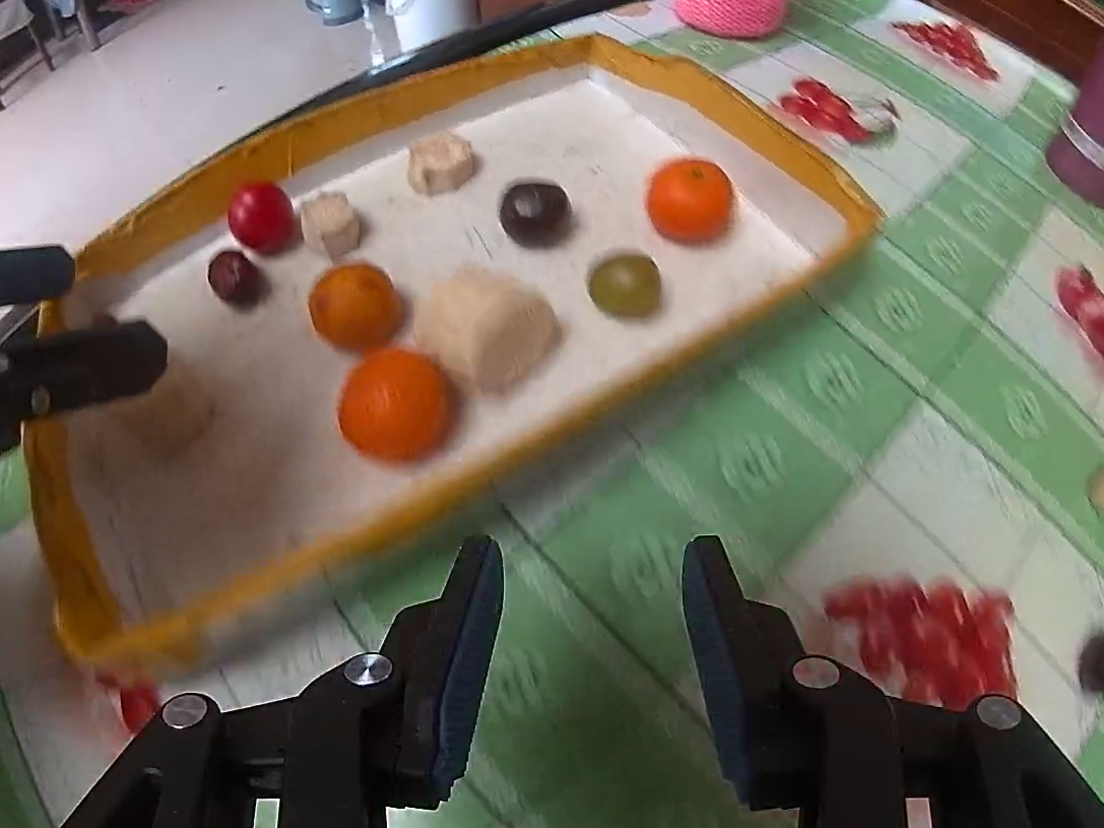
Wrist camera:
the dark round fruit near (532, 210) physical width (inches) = 1
